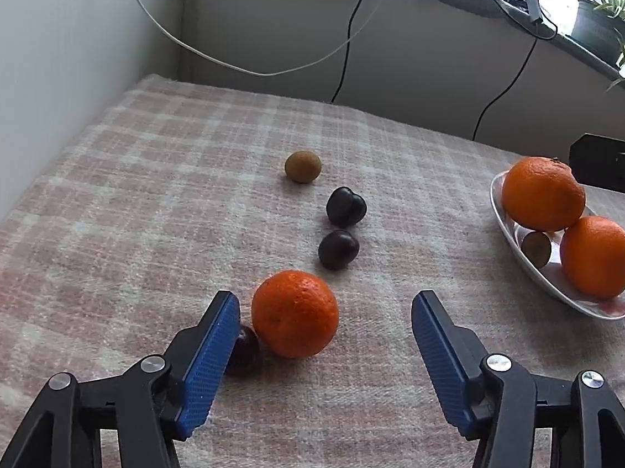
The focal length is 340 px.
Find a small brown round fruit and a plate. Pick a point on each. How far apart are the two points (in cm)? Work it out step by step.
Small brown round fruit: at (303, 167), depth ≈ 25.3 cm
Plate: at (595, 309), depth ≈ 18.7 cm
Offset across the image ≈ 24.3 cm
Depth offset = 25.3 - 18.7 = 6.6 cm
Distance = √(offset across the image² + depth offset²) = √(24.3² + 6.6²) = 25.2 cm
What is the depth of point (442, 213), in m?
0.27
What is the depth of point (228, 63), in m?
0.46
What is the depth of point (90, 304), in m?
0.14
